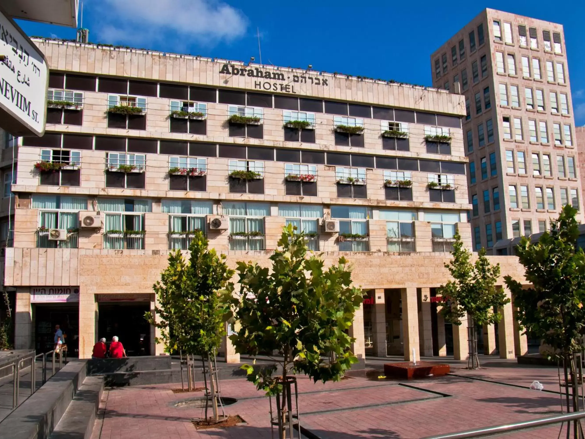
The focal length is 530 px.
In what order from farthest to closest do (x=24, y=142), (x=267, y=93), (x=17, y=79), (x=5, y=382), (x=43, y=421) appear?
(x=267, y=93) → (x=24, y=142) → (x=5, y=382) → (x=43, y=421) → (x=17, y=79)

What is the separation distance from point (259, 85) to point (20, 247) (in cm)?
1574

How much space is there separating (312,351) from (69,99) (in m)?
24.1

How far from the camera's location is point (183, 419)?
13517mm

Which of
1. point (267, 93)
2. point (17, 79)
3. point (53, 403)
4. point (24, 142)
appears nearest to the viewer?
point (17, 79)

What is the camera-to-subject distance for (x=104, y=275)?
25750 millimetres

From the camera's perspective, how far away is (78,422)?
9.86m

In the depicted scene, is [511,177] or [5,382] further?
[511,177]

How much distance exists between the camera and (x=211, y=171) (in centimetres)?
2928

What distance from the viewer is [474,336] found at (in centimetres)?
2549

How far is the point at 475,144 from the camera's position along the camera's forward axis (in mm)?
61674

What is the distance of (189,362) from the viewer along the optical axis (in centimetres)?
1846

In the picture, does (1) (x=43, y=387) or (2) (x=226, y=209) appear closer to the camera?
(1) (x=43, y=387)

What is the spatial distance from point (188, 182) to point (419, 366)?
15.5 metres

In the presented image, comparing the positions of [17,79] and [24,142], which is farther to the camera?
[24,142]

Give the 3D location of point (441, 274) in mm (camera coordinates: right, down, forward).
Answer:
(9255, 3380, 32816)

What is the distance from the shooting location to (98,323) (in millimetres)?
27784

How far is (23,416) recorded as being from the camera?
7525 mm

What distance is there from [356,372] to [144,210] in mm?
13753

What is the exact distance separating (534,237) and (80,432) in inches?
2178

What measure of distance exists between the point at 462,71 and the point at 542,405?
56.5m

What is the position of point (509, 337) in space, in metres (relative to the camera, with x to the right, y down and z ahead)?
(13.16, 7.12, 32.20)

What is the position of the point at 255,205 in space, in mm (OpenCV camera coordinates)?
(-2119, -789, 30033)
